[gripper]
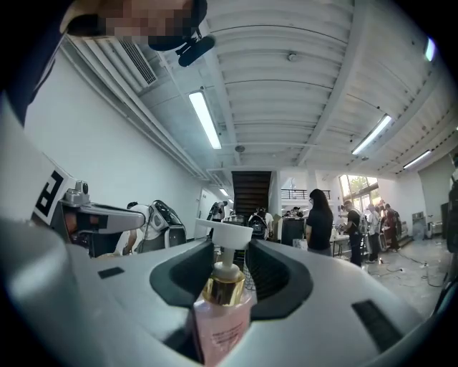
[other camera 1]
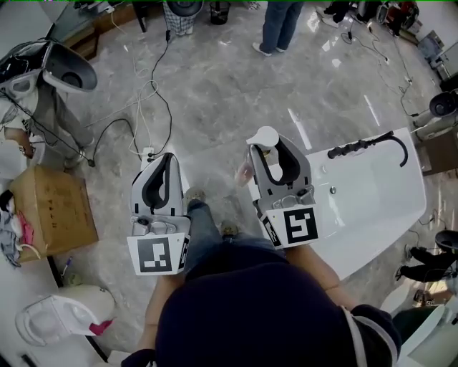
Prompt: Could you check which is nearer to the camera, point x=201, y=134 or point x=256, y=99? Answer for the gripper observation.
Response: point x=256, y=99

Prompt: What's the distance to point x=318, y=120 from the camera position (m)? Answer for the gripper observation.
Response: 1.5

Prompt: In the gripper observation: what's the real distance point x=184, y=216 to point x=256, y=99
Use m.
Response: 3.6

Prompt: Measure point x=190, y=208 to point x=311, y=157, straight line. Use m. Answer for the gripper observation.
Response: 4.1

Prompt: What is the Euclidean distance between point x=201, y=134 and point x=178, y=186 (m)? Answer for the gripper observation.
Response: 1.7

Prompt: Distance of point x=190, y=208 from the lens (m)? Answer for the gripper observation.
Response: 3.6

